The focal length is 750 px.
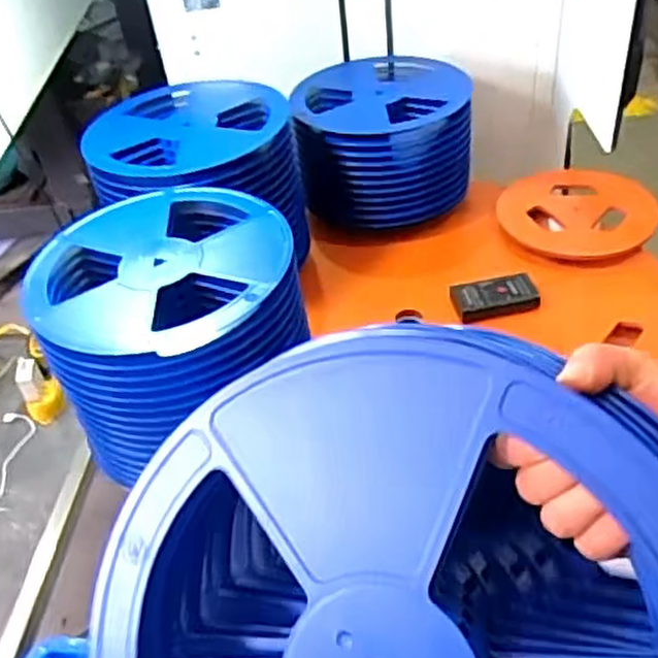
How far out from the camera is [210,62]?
61.78 inches

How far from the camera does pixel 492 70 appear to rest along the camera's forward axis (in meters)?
1.632

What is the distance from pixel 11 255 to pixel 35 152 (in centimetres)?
35.3

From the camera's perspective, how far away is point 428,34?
157.8cm

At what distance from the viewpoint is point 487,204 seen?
1419 millimetres

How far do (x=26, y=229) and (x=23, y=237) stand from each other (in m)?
0.027

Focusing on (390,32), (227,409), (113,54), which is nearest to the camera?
(227,409)

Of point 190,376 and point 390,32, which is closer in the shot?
point 190,376

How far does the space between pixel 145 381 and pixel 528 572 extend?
0.539 meters

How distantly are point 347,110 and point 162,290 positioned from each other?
601mm

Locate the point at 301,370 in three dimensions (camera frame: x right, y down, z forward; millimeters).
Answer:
(-14, 21, 378)

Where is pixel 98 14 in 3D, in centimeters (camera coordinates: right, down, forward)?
(-58.0, -79.0, 193.0)

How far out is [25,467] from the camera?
1.143 m

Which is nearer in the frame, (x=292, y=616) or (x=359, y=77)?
(x=292, y=616)

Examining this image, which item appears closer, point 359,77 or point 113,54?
point 359,77

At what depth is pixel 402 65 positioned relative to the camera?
1.458m

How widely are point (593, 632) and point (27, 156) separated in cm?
217.1

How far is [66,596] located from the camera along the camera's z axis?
143.7 centimetres

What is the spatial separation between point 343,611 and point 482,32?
1457mm

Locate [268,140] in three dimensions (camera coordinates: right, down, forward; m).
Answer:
(-0.091, -0.284, 1.149)

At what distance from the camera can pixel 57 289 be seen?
950mm

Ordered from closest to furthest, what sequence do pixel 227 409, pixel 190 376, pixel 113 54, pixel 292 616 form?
pixel 227 409
pixel 292 616
pixel 190 376
pixel 113 54

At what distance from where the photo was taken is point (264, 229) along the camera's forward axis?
0.936 m
